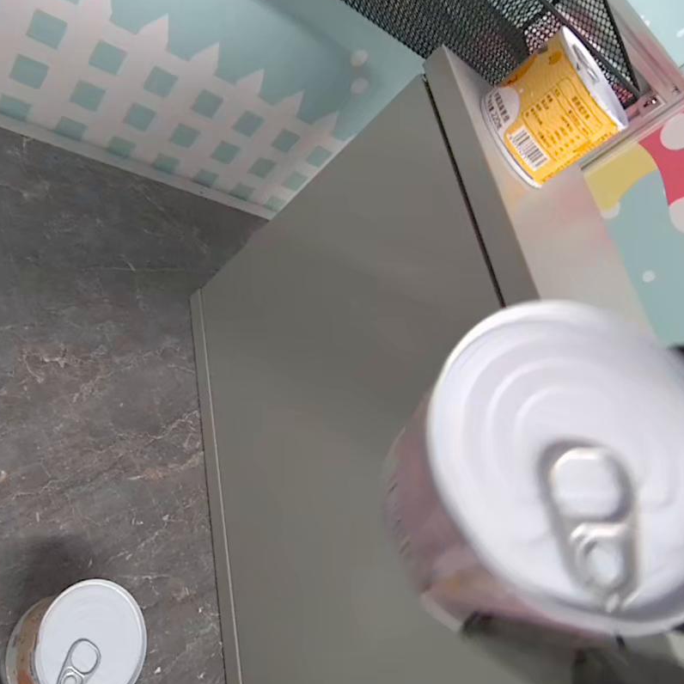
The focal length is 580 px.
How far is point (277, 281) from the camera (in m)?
0.521
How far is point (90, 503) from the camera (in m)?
0.477
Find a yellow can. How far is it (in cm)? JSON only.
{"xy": [556, 114], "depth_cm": 36.8}
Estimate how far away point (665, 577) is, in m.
0.130
